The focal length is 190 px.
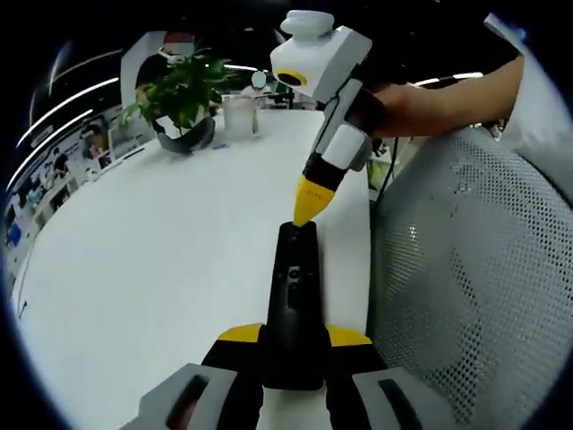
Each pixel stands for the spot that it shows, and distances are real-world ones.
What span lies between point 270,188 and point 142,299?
0.739 feet

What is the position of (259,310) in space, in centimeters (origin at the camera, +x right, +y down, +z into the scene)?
(-2.9, 6.3, 13.8)

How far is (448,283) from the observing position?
0.097m

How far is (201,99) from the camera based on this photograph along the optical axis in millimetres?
399

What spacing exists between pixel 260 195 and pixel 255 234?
0.261 feet

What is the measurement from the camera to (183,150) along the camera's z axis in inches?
15.45

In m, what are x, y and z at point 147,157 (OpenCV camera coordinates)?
(-0.525, -0.257, 0.479)

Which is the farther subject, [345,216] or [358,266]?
[345,216]

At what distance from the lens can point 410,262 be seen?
0.462ft

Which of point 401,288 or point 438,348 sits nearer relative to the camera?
point 438,348

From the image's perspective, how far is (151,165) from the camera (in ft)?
1.321

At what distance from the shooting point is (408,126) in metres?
0.140

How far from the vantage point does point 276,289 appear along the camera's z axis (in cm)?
13.1

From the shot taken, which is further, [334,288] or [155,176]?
[155,176]

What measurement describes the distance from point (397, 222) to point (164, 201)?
0.335 m

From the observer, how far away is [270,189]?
27.5 cm

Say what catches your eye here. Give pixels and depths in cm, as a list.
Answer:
- long black plastic remote control [295, 296]: 12.3 cm
- round white table [152, 260]: 16.7 cm
- green potted plant [183, 90]: 34.1 cm

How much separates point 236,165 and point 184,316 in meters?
0.300
